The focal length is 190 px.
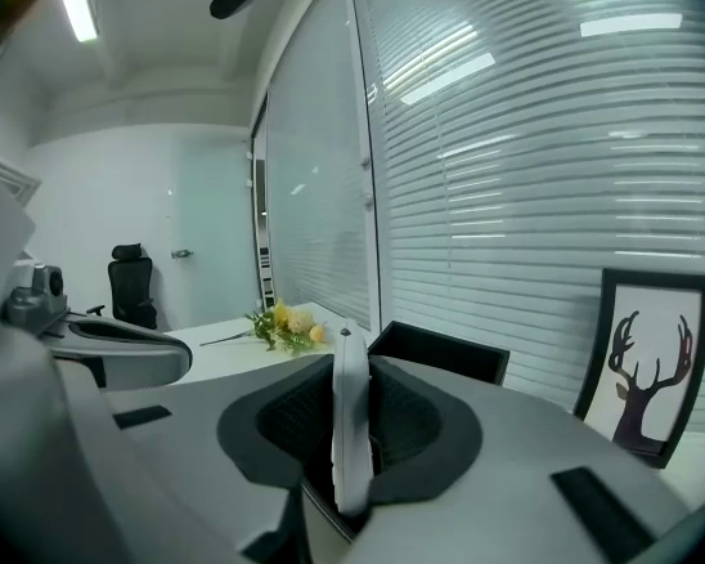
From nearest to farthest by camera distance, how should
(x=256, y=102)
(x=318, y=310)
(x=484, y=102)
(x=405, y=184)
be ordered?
(x=484, y=102)
(x=405, y=184)
(x=318, y=310)
(x=256, y=102)

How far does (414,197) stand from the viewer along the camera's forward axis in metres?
0.35

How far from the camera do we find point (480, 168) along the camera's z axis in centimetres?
24.2

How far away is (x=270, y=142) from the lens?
105.6cm

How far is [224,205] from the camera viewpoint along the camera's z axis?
1806 millimetres

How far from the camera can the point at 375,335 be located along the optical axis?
47.4 cm

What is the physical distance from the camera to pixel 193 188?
158.6 cm

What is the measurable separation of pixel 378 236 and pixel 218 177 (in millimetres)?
2240

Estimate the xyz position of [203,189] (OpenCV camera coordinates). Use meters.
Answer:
(-1.603, -0.951, 1.649)

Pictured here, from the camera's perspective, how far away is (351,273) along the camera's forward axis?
1.828ft

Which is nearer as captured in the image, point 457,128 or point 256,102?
point 457,128

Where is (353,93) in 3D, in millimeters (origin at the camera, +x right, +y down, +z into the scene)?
(1, -514, 394)

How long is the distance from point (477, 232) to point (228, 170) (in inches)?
96.20

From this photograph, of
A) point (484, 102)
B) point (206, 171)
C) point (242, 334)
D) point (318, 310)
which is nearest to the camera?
point (484, 102)

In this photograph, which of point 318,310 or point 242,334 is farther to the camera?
point 318,310

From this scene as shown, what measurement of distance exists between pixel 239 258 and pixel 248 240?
229mm

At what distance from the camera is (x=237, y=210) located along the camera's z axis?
189.4cm

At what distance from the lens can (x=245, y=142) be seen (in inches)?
69.10

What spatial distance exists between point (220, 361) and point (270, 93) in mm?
1742

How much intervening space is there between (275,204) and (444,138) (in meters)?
1.04

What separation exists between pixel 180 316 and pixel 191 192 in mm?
1340

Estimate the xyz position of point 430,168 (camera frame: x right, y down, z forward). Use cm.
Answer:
(14.5, -20.9, 31.0)

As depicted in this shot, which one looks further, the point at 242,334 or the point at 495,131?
the point at 242,334
